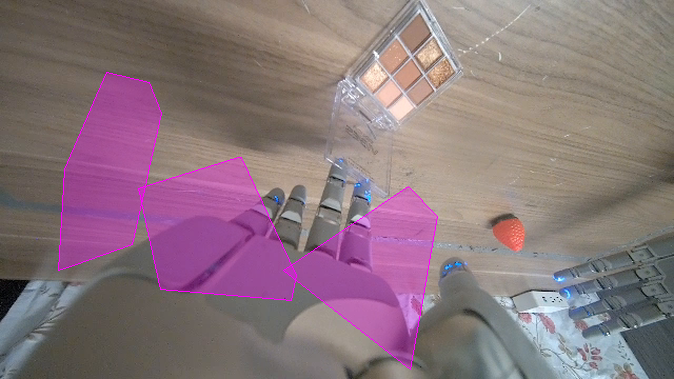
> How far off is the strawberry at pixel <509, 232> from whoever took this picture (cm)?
~36.2 centimetres.
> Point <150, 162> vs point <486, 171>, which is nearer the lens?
Point <150, 162>.
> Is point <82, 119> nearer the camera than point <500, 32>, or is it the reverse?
Point <500, 32>.
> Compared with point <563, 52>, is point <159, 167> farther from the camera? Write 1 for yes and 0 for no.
1
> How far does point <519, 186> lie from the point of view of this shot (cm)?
~32.1 centimetres.
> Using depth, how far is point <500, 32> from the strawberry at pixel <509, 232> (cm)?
~28.3 centimetres.
